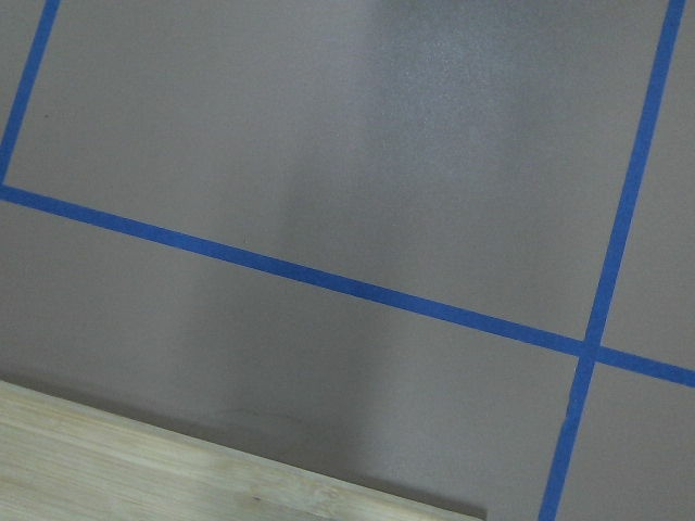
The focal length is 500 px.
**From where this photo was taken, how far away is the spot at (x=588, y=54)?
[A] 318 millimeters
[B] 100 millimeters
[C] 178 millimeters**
[A] 318 millimeters

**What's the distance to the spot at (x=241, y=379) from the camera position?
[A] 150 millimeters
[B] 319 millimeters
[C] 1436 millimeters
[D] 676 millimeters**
[B] 319 millimeters

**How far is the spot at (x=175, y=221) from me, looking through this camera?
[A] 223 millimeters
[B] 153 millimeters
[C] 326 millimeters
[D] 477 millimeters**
[C] 326 millimeters

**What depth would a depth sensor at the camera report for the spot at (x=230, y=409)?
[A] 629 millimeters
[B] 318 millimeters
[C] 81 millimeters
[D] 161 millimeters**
[B] 318 millimeters

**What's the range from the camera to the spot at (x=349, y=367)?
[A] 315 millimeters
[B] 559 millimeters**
[A] 315 millimeters

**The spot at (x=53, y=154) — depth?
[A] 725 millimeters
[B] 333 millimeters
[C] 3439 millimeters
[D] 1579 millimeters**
[B] 333 millimeters

